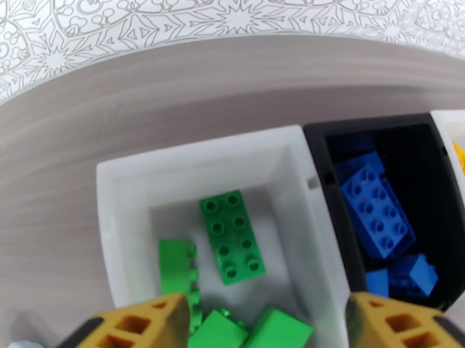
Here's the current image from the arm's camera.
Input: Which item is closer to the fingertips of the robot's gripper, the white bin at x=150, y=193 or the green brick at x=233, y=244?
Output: The green brick.
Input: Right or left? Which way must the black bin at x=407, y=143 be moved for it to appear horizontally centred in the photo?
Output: Left.
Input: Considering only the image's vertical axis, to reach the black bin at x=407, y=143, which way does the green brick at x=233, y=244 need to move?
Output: Up.
